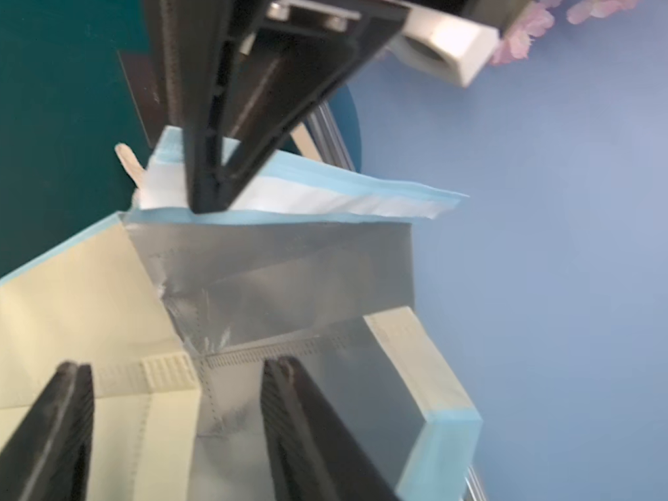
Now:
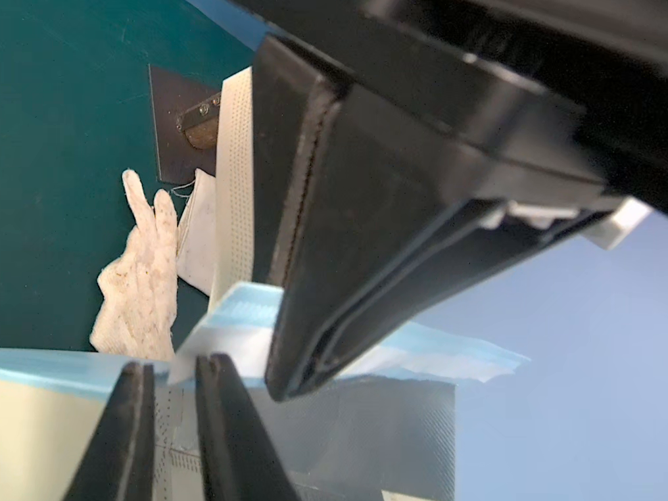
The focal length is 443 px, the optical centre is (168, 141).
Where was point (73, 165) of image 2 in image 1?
[69, 149]
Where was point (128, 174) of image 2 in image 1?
[120, 147]
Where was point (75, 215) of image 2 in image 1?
[81, 191]
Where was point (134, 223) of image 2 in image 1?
[134, 188]
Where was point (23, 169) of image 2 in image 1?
[26, 161]
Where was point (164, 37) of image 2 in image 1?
[124, 24]
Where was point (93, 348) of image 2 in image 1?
hidden
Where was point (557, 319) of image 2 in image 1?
[517, 173]
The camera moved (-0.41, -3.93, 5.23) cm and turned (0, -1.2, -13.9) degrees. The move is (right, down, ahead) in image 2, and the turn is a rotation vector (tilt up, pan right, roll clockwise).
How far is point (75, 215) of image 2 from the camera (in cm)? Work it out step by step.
Match in image 1: (81, 191)
Lens distortion: small
Without the rotation = (81, 191) rotated by (0, 1.2, 13.9) degrees = (81, 170)
Shift in y = 170 - 215 = -45 px
Pixels from centre = 170 - 141 = 29 px
Depth = (focal length * move down - pixels from centre * move ahead) / shift = (443 * (-3.93) - 29 * 5.23) / (-45) = (-1740.99 - 151.67) / (-45) = -1892.66 / (-45) = 42.1 cm
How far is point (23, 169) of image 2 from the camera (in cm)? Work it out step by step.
Match in image 1: (26, 161)
Lens distortion: small
Without the rotation = (26, 161) rotated by (0, 1.2, 13.9) degrees = (35, 128)
Shift in y = 128 - 169 = -41 px
Pixels from centre = 128 - 141 = -13 px
Depth = (focal length * move down - pixels from centre * move ahead) / shift = (443 * (-3.93) - (-13) * 5.23) / (-41) = (-1740.99 - (-67.99)) / (-41) = -1673 / (-41) = 40.8 cm
